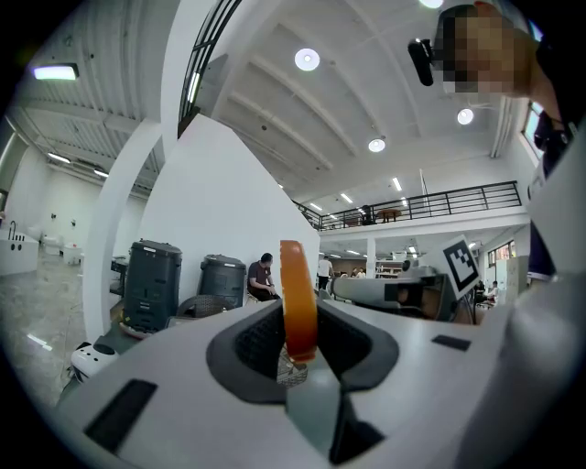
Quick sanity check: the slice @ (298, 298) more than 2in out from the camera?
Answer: Yes
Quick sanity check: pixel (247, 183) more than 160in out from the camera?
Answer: No
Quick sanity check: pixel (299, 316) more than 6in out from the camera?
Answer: No
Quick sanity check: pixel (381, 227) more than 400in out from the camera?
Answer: No
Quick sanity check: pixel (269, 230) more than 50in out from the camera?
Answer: Yes
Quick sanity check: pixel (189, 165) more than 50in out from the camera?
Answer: Yes
